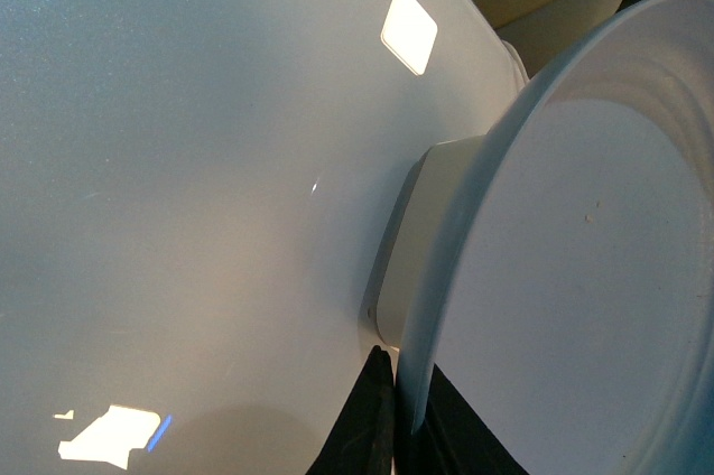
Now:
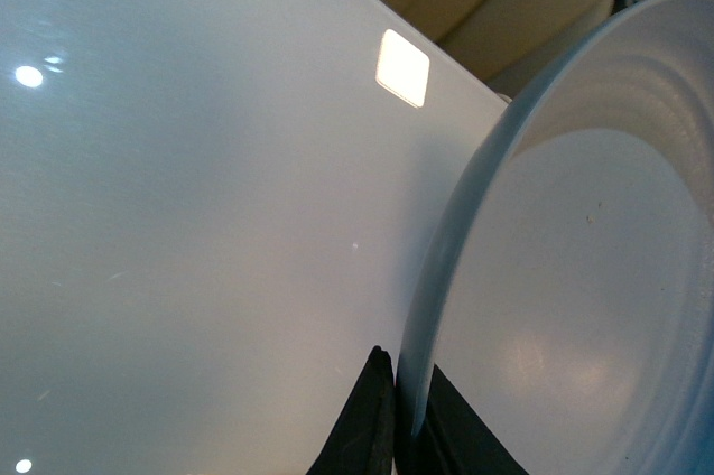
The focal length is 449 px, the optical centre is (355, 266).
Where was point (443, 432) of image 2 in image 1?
on the gripper
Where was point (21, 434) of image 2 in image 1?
out of view
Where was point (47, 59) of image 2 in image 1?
out of view
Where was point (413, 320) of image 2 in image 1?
on the gripper
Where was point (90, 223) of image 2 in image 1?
out of view
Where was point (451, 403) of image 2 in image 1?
on the gripper
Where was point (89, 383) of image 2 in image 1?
out of view
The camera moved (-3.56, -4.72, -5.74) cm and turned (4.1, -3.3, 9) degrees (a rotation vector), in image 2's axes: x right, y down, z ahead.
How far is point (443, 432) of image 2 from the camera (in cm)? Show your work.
In image 1: it moves with the camera, so can't triangulate
Depth ≈ 7.2 cm
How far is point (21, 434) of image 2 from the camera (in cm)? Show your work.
In image 1: out of view, so can't triangulate
Depth ≈ 29.7 cm
